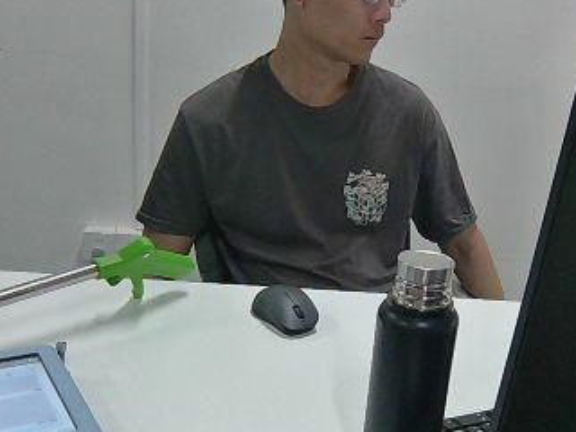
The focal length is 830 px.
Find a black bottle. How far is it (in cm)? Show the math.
Location: (414, 339)
Edge pixels: (371, 370), (447, 381)
Apparent span = √((447 − 371)² + (381 − 370)²) = 77 px
True span ≈ 6.6 cm
Depth = focal length × true span ÷ apparent span = 830 × 6.6 ÷ 77 = 71.1 cm
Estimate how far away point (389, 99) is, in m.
1.396
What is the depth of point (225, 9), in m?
2.169
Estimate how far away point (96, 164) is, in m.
2.276
